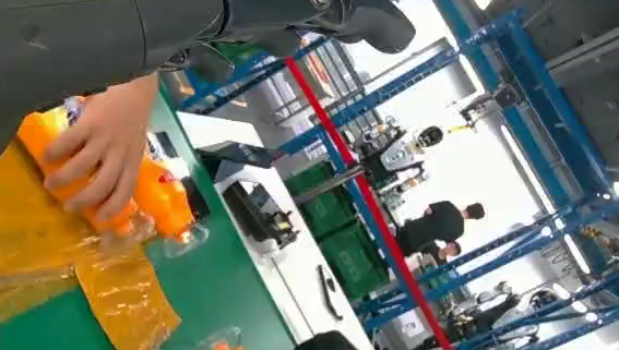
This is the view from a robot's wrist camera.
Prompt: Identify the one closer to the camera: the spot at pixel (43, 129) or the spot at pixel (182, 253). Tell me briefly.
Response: I'd say the spot at pixel (43, 129).

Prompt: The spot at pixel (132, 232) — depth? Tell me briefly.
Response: The depth is 550mm.

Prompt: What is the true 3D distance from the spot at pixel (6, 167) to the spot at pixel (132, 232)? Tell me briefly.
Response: approx 155mm

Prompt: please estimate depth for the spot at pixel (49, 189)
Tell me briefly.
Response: About 466mm.

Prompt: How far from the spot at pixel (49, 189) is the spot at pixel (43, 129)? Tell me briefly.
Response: It comes to 65mm.

